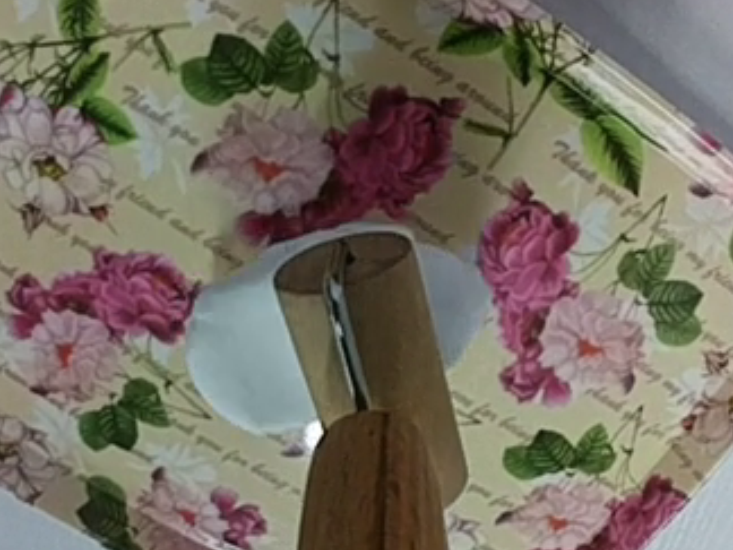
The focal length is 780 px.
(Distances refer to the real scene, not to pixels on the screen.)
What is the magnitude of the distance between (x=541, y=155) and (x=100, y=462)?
180mm

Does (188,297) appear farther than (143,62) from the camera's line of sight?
Yes

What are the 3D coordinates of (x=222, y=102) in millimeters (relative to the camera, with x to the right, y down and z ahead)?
(-40, -48, 214)

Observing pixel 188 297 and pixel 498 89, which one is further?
pixel 188 297

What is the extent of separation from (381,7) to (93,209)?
4.07 inches

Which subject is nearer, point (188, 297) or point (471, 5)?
point (471, 5)

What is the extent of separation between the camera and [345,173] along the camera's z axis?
218mm

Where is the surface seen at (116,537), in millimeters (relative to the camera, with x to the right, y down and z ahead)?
(-91, 94, 262)

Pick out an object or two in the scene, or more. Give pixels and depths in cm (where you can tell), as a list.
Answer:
- rolling pin (376, 517): 10.7 cm
- dumpling wrapper (240, 363)

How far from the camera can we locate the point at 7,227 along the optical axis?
0.758 ft

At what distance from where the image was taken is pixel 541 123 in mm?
209

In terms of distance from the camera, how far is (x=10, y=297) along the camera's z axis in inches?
9.42

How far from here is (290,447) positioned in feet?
0.812

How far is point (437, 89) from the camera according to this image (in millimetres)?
208

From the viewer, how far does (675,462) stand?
0.777 ft

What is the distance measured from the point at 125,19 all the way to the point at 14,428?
14.9cm

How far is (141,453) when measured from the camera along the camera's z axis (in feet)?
0.836

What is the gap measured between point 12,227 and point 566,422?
186 millimetres
